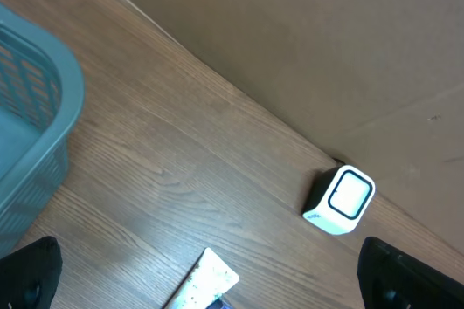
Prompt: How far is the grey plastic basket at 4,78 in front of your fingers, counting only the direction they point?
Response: 28.3 centimeters

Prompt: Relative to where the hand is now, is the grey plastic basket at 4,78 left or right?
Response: Left

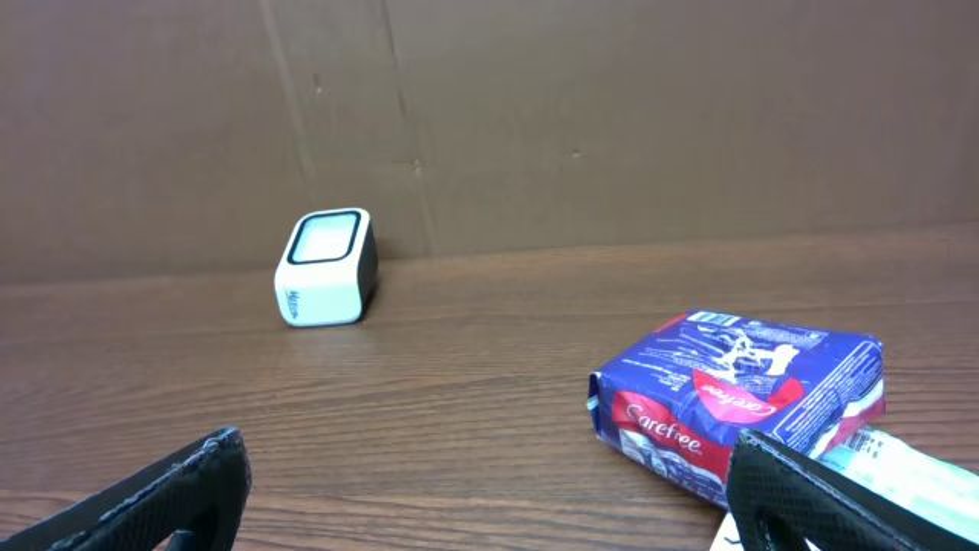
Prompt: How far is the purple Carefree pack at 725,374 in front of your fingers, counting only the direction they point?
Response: 15.9 centimeters

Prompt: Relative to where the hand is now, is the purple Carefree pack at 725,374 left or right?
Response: Right

